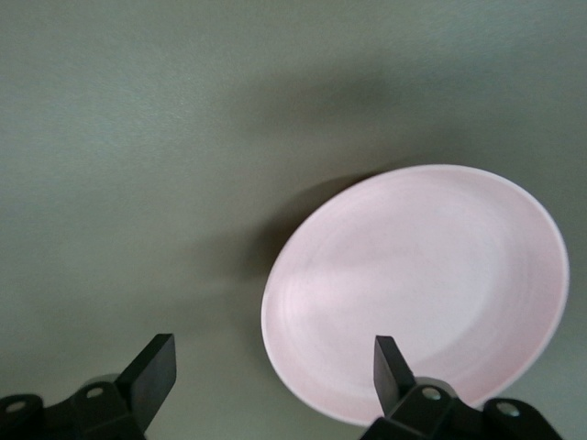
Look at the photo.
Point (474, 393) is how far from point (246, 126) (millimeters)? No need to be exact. 251
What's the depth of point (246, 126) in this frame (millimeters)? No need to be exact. 207
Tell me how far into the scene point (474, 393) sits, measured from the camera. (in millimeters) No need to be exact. 262
